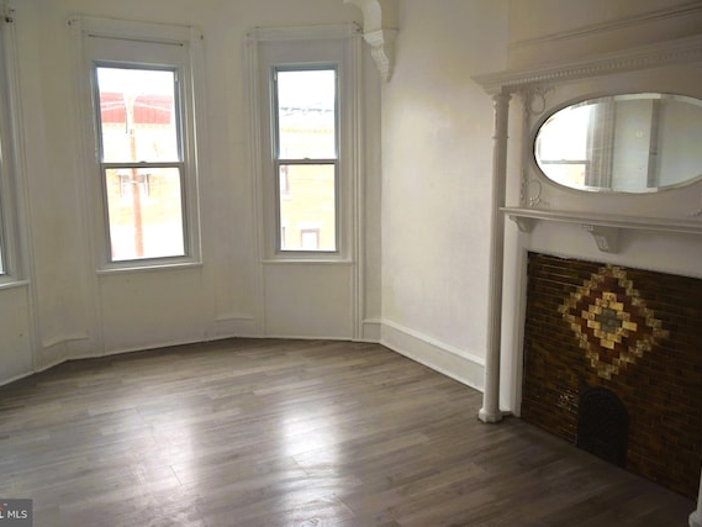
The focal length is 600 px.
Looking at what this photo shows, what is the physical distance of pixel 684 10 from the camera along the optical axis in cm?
251

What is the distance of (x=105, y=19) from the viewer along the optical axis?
14.4 ft

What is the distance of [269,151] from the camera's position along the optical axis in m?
4.92

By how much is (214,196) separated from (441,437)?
2733 millimetres

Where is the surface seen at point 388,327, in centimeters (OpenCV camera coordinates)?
(30, 52, 490)

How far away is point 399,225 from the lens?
15.3 ft

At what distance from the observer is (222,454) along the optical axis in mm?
3090

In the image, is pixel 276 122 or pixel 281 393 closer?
pixel 281 393

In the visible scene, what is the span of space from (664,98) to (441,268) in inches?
75.9

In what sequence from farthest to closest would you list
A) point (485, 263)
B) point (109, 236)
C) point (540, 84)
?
point (109, 236), point (485, 263), point (540, 84)

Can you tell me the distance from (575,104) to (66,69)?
347 centimetres

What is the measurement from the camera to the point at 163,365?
175 inches

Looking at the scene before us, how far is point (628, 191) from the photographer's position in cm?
273

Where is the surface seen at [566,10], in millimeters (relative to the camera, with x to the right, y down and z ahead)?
(1073, -1258, 3013)

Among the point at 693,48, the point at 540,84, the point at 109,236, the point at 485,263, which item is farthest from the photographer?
the point at 109,236

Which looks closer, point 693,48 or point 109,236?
point 693,48

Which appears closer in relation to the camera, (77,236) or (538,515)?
(538,515)

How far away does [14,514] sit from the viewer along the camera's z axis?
8.49 feet

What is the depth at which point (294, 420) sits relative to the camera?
11.5 feet

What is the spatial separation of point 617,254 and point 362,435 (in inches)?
63.6

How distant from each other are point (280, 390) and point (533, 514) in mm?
1865

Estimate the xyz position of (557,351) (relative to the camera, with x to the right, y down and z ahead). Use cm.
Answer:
(111, 47, 326)

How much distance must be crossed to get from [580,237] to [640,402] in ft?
2.74
